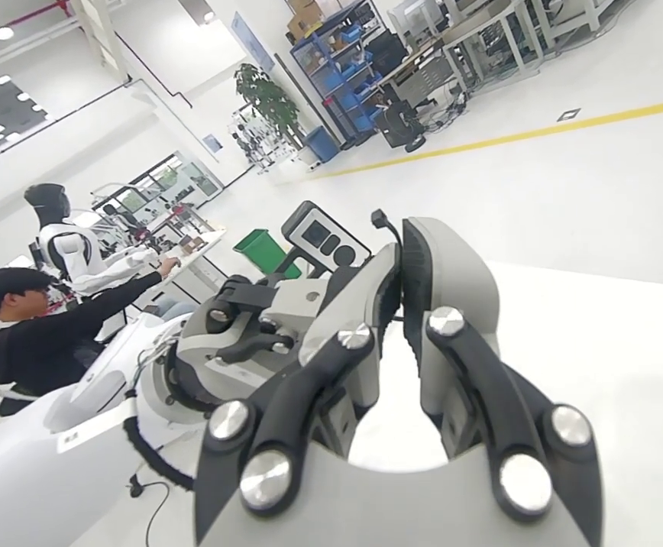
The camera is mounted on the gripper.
**Which of the point at (358, 395) and the point at (12, 197) is the camera farther from?**
point at (12, 197)

**Estimate how far the point at (358, 395) lies from the point at (202, 247) in the physical scene. Use meters. Leave out the unit.**
2.78

**the point at (609, 361) or the point at (533, 337) nearer to camera**
point at (609, 361)

**How far from the camera would you say the point at (239, 162) is (meters)? Leave out the unit.**
6.32

**Quick sanity check: the point at (202, 247) more than 4 meters out from the camera?**
nope

**I want to know how far the point at (74, 80) is from the camera. Use meters. Leave out the unit.**
5.85

